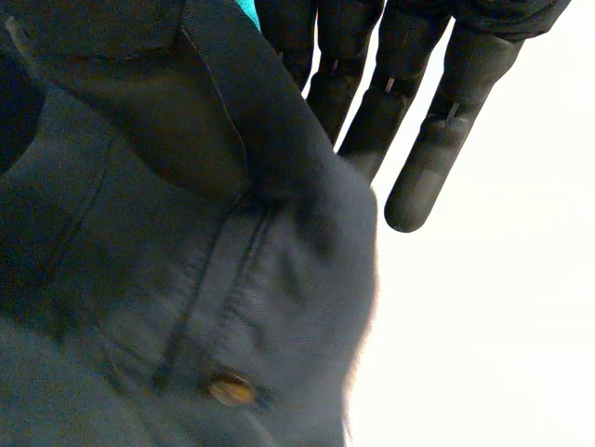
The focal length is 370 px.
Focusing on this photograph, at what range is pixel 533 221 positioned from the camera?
542 millimetres

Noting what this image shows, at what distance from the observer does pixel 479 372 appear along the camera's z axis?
519 mm

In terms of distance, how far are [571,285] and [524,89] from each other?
1.037ft

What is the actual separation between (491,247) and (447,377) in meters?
0.205

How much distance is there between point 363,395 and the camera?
1.860ft

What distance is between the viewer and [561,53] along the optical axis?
58.5 cm

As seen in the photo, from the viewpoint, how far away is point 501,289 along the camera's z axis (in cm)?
53.6

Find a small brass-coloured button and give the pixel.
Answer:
[231,388]

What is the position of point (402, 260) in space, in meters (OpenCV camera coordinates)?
(0.176, 0.065, 0.597)

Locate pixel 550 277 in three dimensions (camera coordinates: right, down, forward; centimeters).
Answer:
(36.5, 8.0, 51.7)

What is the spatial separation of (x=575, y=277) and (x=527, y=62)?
35.3 cm

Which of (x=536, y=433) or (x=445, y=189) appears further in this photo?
(x=445, y=189)

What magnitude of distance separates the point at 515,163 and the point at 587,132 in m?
0.105

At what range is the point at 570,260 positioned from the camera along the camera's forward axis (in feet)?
1.684

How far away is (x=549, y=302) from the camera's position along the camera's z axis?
1.672 ft

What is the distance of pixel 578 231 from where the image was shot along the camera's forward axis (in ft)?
1.700

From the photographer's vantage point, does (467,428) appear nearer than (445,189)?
Yes

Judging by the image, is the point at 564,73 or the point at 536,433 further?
the point at 564,73
